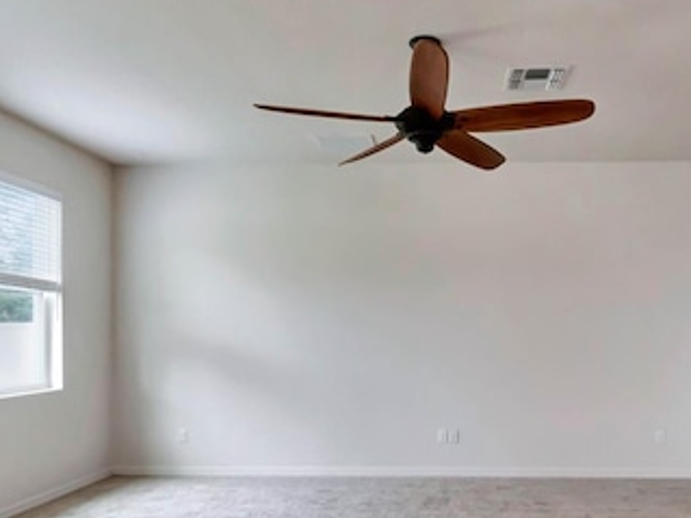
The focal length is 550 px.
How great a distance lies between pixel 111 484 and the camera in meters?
4.72

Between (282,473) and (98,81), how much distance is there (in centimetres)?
316

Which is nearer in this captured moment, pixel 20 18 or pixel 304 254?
pixel 20 18

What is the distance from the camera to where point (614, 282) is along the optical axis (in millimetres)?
4425

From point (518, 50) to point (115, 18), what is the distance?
187 centimetres

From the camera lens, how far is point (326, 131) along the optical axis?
4144 mm

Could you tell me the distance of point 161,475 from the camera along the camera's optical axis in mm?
4922

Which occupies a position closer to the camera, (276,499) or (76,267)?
(276,499)

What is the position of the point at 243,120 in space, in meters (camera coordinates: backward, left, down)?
(-4.08, 0.63, -0.90)

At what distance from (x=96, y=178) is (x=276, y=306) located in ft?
5.93

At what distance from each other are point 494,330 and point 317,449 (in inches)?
72.4

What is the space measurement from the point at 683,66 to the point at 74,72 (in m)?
3.30

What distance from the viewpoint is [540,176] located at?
15.2 feet

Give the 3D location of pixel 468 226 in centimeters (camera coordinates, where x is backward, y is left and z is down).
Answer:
(-473, -110, -26)

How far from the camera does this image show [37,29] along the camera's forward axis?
10.0ft

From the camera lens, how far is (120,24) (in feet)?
9.60

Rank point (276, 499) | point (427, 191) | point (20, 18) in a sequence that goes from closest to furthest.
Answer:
point (20, 18), point (276, 499), point (427, 191)

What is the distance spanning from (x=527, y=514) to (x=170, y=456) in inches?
123

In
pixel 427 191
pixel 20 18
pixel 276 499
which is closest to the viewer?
pixel 20 18

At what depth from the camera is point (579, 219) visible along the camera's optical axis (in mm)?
4554

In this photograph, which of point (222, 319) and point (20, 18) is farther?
point (222, 319)

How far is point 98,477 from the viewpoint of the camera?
16.1ft

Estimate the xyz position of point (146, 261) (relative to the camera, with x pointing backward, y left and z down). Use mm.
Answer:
(-5254, 1664, 66)
